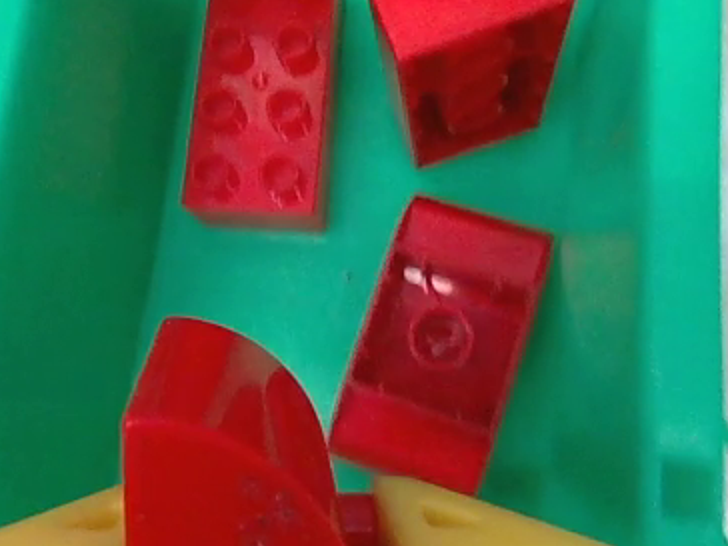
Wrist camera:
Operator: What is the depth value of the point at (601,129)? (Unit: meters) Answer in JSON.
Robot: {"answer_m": 0.152}
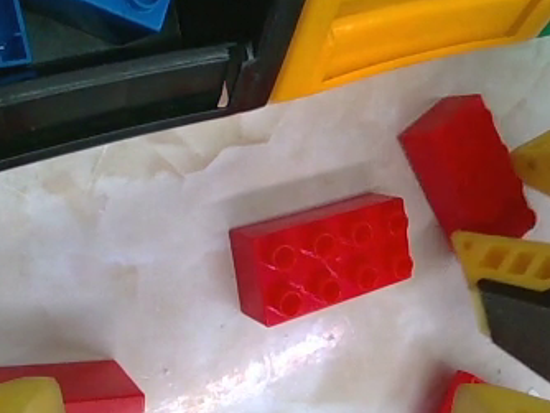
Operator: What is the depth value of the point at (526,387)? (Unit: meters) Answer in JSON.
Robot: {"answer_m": 0.316}
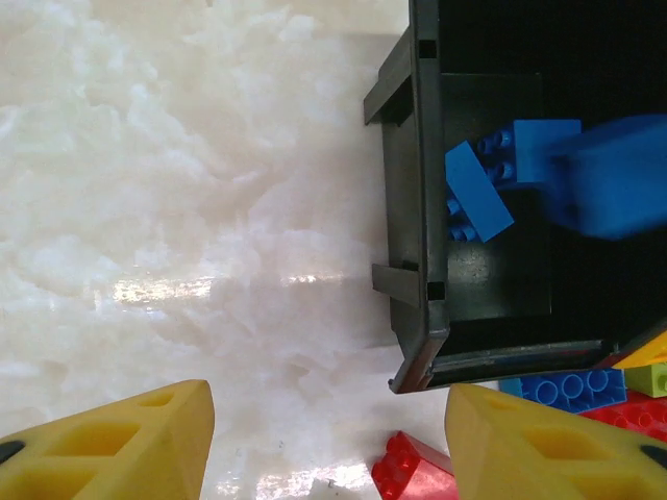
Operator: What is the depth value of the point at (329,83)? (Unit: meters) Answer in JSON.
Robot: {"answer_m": 0.224}
